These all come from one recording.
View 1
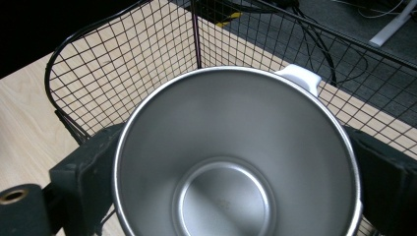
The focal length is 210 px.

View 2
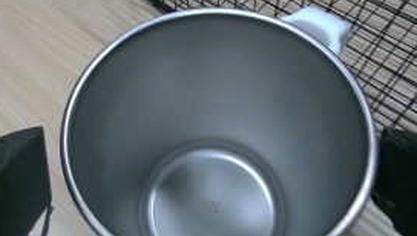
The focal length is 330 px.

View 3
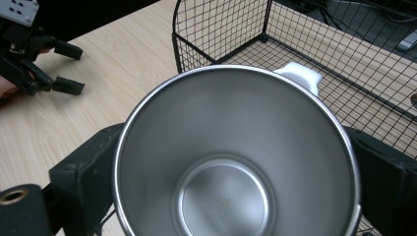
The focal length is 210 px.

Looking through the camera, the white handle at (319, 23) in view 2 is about 12 centimetres away.
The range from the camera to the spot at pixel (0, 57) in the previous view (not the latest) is 24 centimetres.
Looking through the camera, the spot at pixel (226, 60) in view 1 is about 39 centimetres away.
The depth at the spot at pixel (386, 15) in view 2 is 25 centimetres.
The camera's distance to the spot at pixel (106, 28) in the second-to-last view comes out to 25 centimetres.
